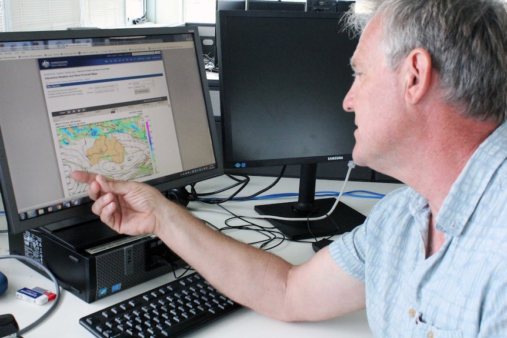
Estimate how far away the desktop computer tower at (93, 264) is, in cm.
111.1
